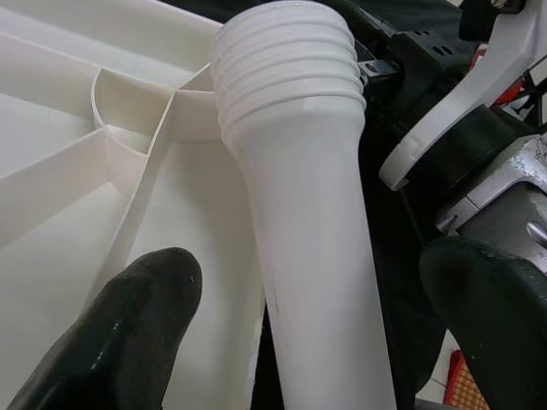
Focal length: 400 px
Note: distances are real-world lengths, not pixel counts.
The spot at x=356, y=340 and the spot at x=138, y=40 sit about 177 millimetres from each other.
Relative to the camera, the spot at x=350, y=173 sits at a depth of 137 millimetres.
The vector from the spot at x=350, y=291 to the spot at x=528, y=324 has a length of 68 millimetres.
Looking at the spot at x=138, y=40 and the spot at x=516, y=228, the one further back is the spot at x=138, y=40.
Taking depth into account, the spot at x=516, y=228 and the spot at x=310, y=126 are 93 millimetres apart.
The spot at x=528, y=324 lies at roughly 65 millimetres from the camera.
